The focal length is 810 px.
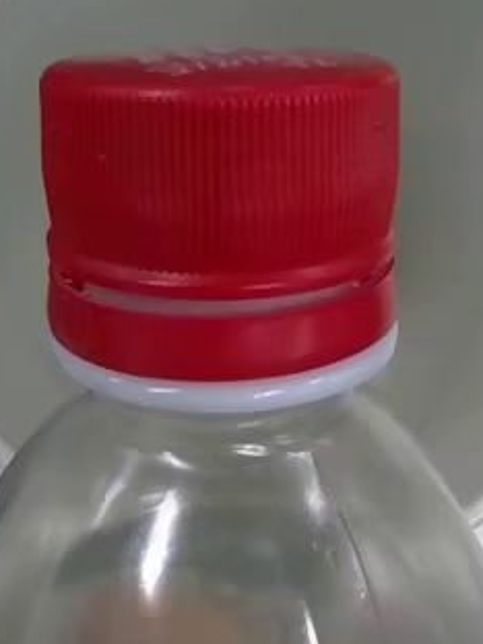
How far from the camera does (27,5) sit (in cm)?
25.1

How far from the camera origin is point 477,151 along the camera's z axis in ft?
1.00

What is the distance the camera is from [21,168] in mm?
290

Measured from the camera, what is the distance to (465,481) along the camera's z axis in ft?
0.78

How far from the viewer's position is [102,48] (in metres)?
0.29

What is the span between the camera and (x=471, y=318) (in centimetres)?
31.5

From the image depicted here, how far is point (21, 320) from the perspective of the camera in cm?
28.7

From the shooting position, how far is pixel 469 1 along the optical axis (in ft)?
0.86
